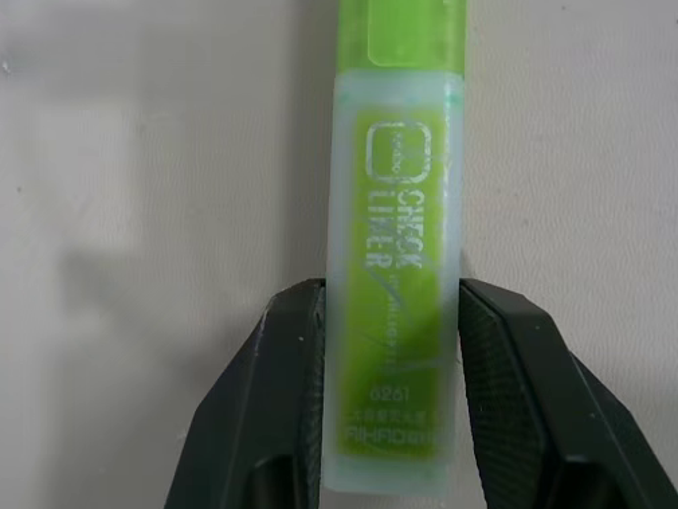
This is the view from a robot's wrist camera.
sensor-to-point at (560, 55) distance = 10.5 centimetres.
depth reading for the point at (163, 12) = 11.8 centimetres.
the point at (591, 140) ↔ the point at (82, 50) distance = 11.2 centimetres.
depth at the point at (117, 130) = 11.9 centimetres.
lens-to-point at (34, 263) distance = 12.1 centimetres.
3D dist the point at (163, 12) to the point at (560, 55) = 8.5 centimetres.
